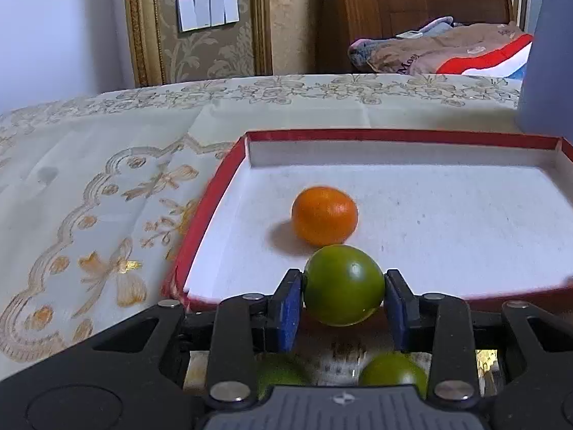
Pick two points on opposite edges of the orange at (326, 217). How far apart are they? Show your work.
Physical size ≈ 4.5 cm
Edges: (290, 217), (358, 217)
Size in pixels = 358 - 290 = 68 px
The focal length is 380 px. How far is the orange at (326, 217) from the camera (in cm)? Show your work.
Distance = focal length × physical size / size in pixels = 380 × 4.5 / 68 = 25.1 cm
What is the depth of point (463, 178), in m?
0.334
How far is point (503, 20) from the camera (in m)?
2.217
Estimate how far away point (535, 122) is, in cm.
42.3
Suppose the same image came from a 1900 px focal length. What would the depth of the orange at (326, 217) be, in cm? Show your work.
Distance = focal length × physical size / size in pixels = 1900 × 4.5 / 68 = 125.7 cm
